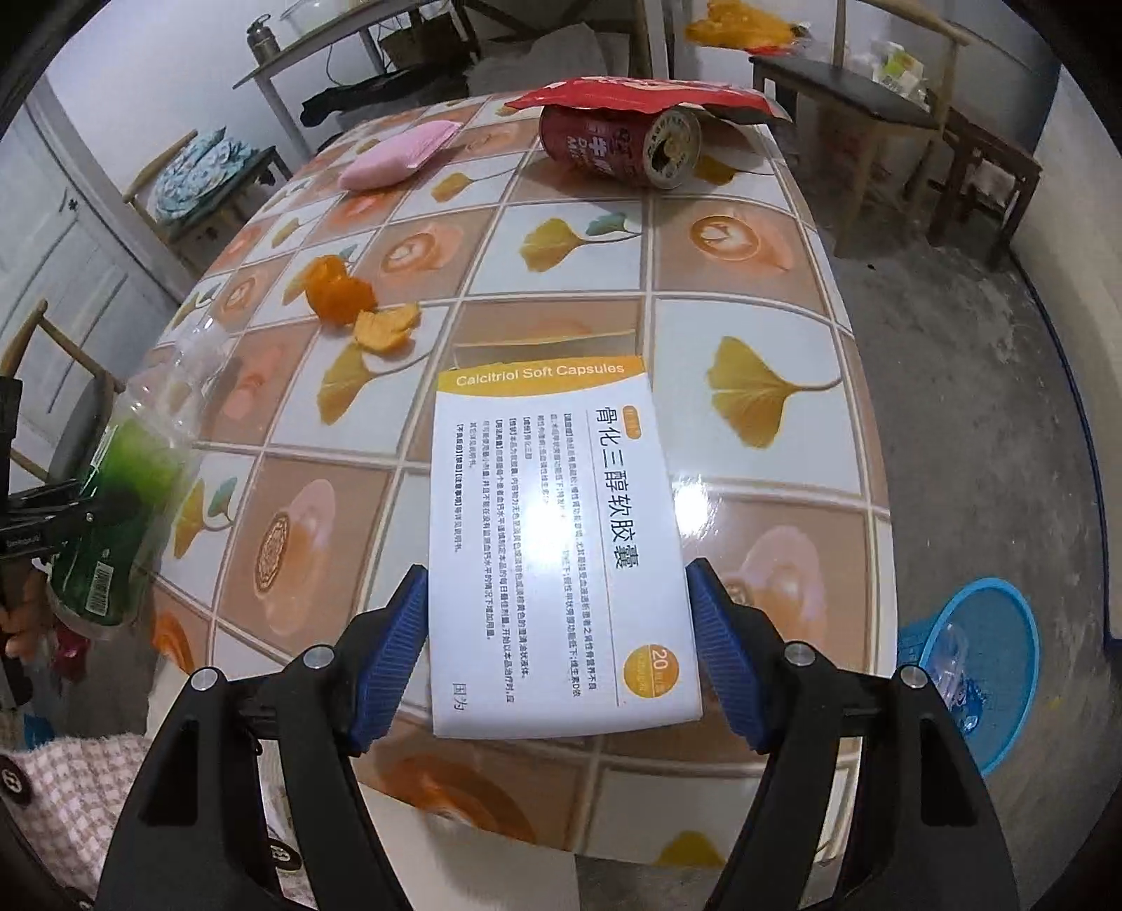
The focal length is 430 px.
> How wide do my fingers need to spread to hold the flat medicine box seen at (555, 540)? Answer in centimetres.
6.7 cm
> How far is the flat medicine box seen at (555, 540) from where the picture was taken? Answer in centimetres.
11.1 cm
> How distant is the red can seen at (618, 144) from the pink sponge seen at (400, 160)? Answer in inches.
7.7 in
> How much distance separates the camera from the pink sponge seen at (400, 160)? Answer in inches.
11.0 in
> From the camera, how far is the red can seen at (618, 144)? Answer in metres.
0.198 m
